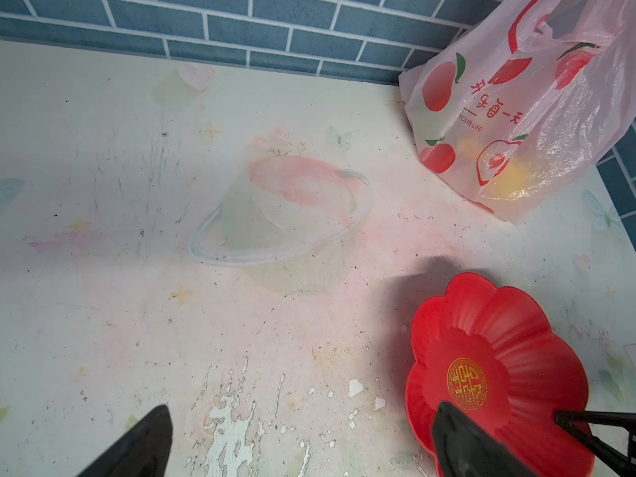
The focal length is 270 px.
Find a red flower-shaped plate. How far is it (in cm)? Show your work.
Pixel: (495, 363)
Edges: (413, 366), (587, 382)
Apparent size = √((587 - 413)² + (382 - 366)²) = 175 px
Physical size ≈ 21.8 cm
Distance from the camera = focal length × physical size / apparent size = 270 × 21.8 / 175 = 33.6 cm
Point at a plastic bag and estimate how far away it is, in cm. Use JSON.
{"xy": [524, 101], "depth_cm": 34.9}
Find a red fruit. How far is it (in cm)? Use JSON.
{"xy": [437, 88], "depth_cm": 41.5}
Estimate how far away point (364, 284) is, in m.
0.371
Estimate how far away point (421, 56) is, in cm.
50.2
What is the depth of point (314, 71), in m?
0.494
